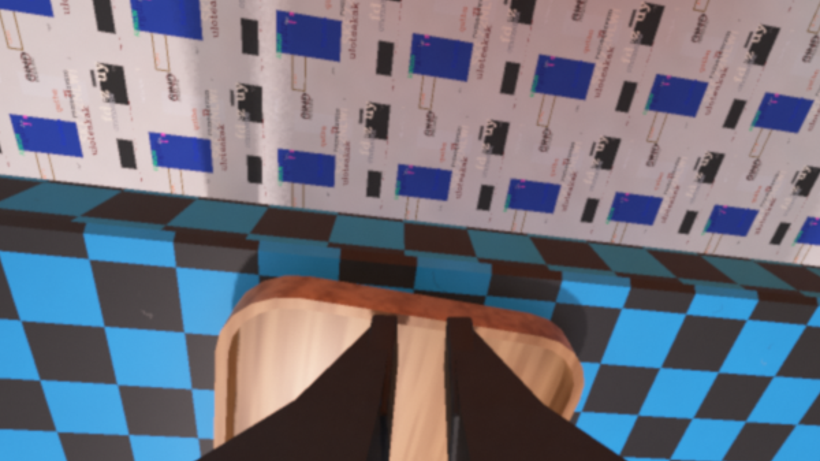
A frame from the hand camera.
Input: How distant is the point at [764, 272] from the gripper fingertips?
(A) 12 centimetres
(B) 41 centimetres
(C) 77 centimetres
(D) 22 centimetres
Output: (A) 12 centimetres
